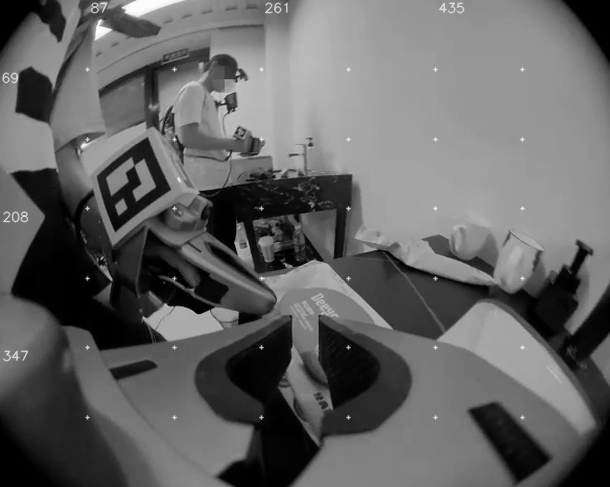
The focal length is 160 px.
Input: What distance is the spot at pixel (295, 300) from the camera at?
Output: 167 mm
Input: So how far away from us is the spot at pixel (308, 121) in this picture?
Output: 936 mm
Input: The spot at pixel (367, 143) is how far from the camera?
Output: 513 mm
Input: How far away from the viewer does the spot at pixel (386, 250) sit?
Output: 290 mm
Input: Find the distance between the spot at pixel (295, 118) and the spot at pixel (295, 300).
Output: 1525 mm
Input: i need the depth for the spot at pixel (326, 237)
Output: 1045 mm
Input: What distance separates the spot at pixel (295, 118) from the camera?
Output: 1158 mm
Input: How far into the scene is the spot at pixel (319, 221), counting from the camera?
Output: 1110 mm
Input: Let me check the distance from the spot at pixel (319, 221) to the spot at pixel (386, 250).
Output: 840 mm
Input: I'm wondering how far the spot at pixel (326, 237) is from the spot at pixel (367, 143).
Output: 637 mm
